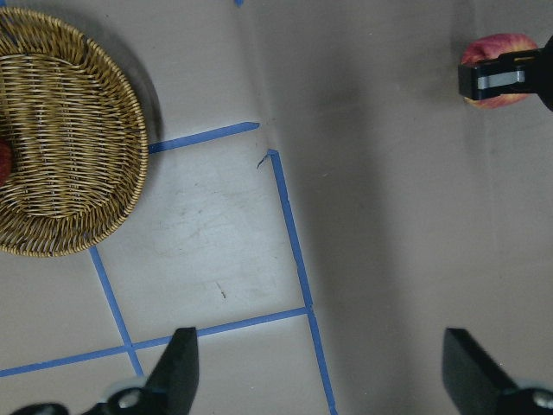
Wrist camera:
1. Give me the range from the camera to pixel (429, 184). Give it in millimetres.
456 mm.
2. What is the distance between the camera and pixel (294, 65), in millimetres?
421 mm.
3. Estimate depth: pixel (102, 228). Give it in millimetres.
434 mm.
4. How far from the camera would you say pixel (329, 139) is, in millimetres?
442 mm.
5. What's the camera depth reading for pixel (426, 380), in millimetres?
524 mm.
